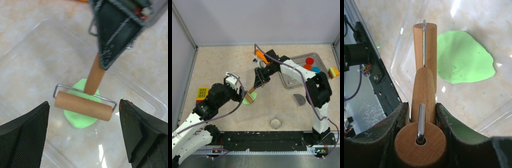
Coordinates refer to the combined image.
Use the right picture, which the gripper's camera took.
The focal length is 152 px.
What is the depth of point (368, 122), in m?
0.633
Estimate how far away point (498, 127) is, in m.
0.224
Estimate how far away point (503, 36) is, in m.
0.189
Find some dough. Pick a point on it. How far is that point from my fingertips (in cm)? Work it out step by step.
Where the fingertips would meet: at (421, 106), depth: about 14.9 cm
Dough: at (463, 57), depth: about 23.2 cm
Forward = object depth - fingertip depth = 23.2 - 14.9 = 8.3 cm
Right of the fingertips: about 6.1 cm
Down from the fingertips: about -6.3 cm
Total distance = sqrt(forward^2 + right^2 + down^2) = sqrt(8.3^2 + 6.1^2 + (-6.3)^2) = 12.1 cm
